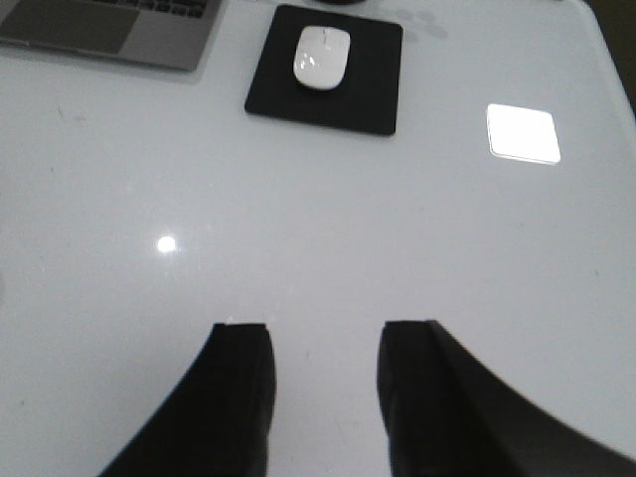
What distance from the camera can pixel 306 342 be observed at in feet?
1.262

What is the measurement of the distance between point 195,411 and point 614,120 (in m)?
0.632

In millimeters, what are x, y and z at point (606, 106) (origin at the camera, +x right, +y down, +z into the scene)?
(346, -142, 585)

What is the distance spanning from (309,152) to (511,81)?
0.278m

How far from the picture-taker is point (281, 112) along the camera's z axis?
0.518 meters

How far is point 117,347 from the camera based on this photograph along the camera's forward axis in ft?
1.204

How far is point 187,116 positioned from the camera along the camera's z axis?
502mm

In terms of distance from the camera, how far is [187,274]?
40.6cm

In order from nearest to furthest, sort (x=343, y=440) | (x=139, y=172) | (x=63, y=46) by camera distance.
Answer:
1. (x=343, y=440)
2. (x=139, y=172)
3. (x=63, y=46)

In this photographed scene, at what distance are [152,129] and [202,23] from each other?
0.169 m

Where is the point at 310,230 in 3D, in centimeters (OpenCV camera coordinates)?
(-0.4, 0.3, 44.3)

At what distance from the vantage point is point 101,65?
0.528 m

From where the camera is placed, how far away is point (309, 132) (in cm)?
51.0

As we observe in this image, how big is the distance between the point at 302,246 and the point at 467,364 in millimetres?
342

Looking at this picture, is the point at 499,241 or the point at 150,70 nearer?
the point at 499,241

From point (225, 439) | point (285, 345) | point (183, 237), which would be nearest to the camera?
point (225, 439)

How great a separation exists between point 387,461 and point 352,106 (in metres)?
0.351

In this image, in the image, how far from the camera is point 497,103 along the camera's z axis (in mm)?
566

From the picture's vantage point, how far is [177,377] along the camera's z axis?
0.360 meters

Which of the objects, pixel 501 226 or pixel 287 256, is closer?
pixel 287 256

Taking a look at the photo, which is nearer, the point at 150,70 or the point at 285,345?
the point at 285,345

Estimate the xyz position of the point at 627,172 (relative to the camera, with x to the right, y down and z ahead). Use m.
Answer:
(0.334, -0.058, 0.528)
